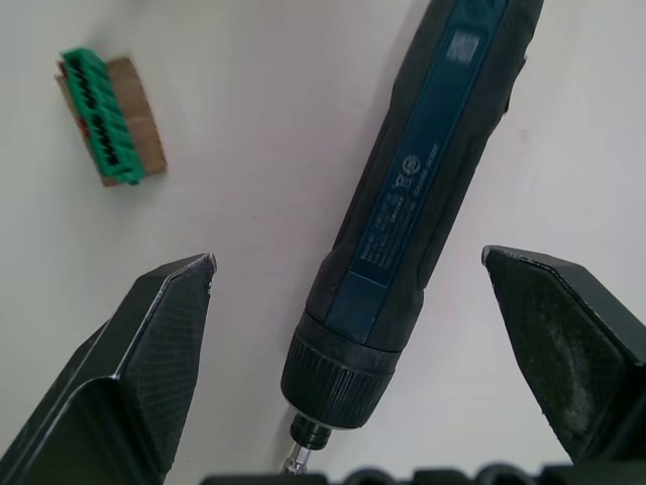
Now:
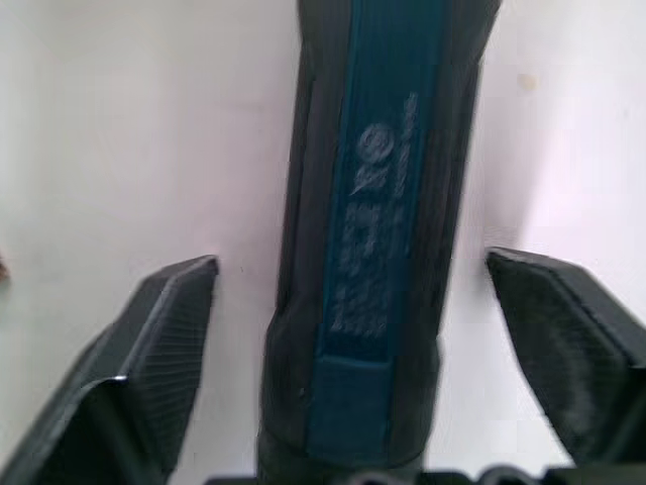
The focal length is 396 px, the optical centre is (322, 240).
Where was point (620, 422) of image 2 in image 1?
on the gripper
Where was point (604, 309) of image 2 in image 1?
on the gripper
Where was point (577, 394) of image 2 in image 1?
on the gripper
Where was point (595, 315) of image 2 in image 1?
on the gripper
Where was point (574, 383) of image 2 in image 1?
on the gripper
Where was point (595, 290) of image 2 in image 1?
on the gripper
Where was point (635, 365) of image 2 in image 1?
on the gripper
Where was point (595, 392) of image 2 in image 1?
on the gripper
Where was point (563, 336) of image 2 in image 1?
on the gripper
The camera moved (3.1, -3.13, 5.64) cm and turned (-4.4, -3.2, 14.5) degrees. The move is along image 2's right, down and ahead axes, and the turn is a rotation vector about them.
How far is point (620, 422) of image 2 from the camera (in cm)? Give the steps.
Match in image 1: it moves with the camera, so can't triangulate
Depth ≈ 5.9 cm
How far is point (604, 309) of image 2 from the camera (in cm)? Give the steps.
Match in image 1: it moves with the camera, so can't triangulate
Depth ≈ 6.5 cm
